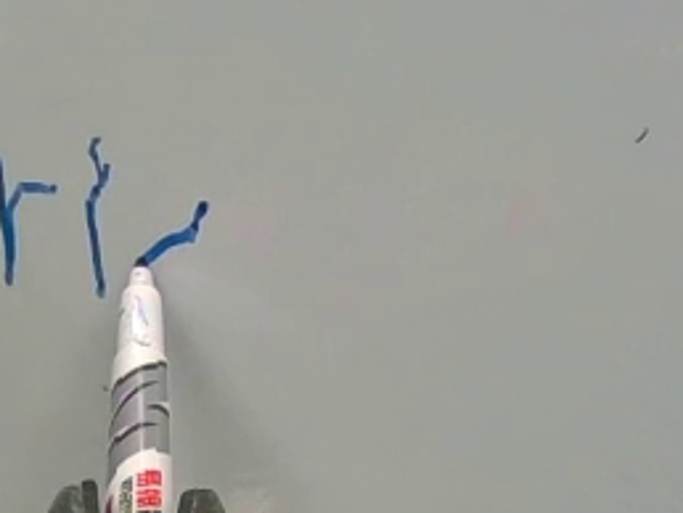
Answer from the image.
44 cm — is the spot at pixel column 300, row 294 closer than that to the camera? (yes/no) Yes
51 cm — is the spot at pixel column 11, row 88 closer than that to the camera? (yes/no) Yes
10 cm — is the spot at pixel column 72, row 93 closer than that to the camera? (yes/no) No
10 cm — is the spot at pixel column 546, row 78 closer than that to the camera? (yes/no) No
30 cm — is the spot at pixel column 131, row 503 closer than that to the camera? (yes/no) Yes
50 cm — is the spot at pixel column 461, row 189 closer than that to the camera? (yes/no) Yes
